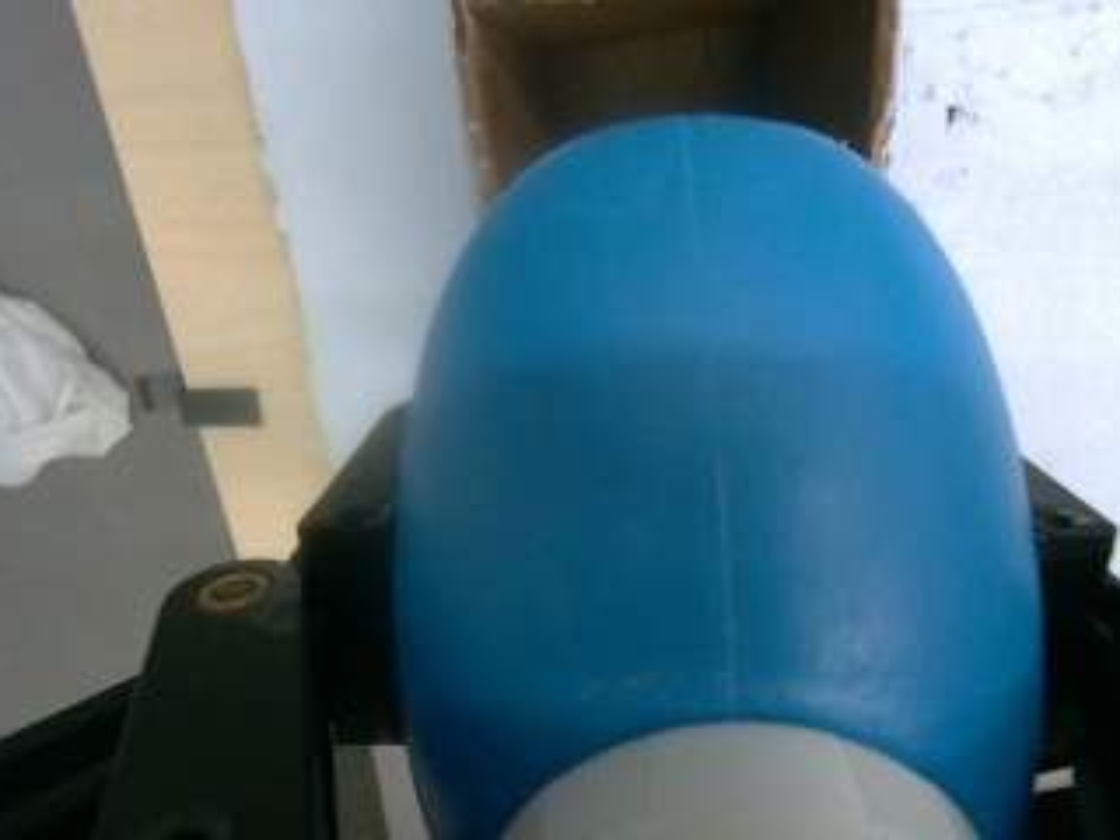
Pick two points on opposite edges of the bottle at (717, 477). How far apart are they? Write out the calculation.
Real span ≈ 6.1 cm
Edges: (400, 477), (1023, 477)
Span in the image = 1023 - 400 = 623 px
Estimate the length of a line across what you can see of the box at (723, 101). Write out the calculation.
Real span ≈ 9.9 cm
Edges: (467, 101), (887, 101)
Span in the image = 887 - 467 = 420 px
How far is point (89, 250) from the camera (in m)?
1.055
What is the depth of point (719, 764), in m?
0.054
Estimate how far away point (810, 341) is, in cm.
6.8
